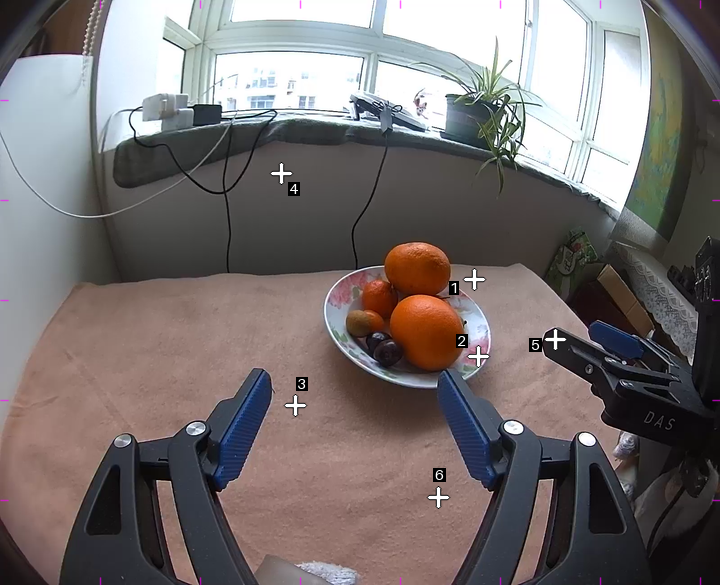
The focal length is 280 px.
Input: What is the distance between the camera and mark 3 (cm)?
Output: 21.9 centimetres
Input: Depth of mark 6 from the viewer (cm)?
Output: 16.1 centimetres
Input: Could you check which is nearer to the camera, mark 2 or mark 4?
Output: mark 2
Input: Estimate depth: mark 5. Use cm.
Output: 12.8 centimetres
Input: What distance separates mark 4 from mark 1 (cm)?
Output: 35.7 centimetres
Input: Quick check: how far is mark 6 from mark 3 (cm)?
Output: 14.0 centimetres
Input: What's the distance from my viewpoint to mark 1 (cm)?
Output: 41.6 centimetres
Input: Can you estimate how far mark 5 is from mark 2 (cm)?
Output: 12.6 centimetres
